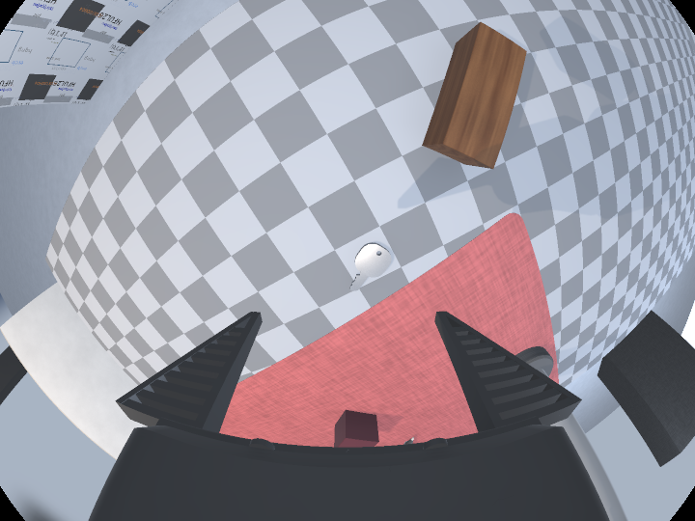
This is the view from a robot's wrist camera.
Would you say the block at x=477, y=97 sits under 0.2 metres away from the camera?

Yes

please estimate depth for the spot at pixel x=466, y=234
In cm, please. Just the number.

19.2

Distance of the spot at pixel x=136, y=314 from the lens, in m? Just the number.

0.226

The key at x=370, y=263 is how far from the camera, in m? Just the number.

0.198

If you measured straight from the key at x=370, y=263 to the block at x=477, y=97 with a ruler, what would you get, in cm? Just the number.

13.9

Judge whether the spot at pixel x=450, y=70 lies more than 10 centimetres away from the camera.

Yes

